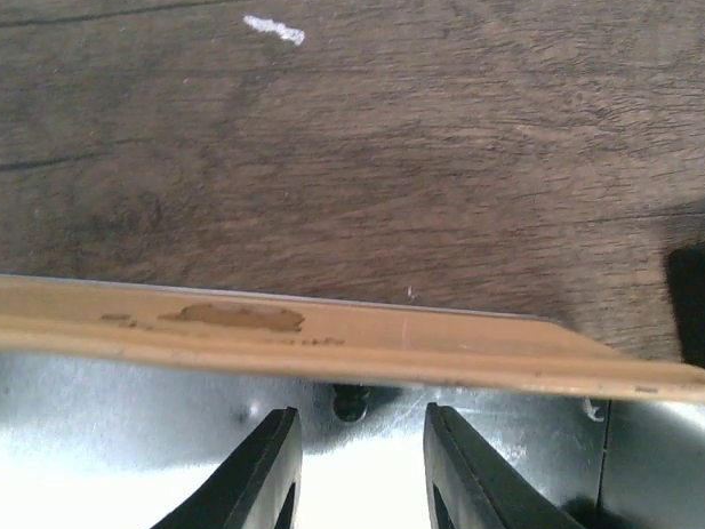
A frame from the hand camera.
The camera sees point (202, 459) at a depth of 11.0 centimeters.
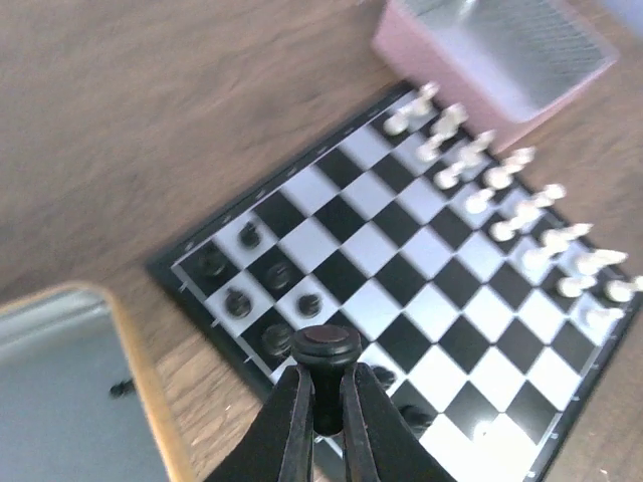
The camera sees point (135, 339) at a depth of 24.2 centimeters.
